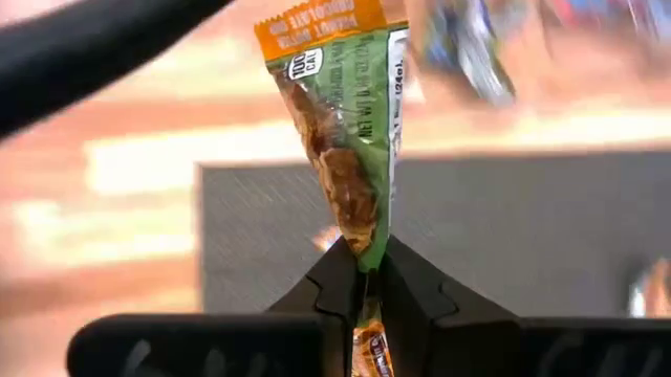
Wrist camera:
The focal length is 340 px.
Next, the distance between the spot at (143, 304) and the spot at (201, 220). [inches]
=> 3 inches
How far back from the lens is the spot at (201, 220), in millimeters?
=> 282 millimeters
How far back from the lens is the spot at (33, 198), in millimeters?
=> 269 millimeters
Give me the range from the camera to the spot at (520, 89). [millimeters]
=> 344 millimeters
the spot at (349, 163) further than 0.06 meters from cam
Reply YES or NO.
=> YES
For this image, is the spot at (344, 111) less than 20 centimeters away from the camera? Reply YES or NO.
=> YES
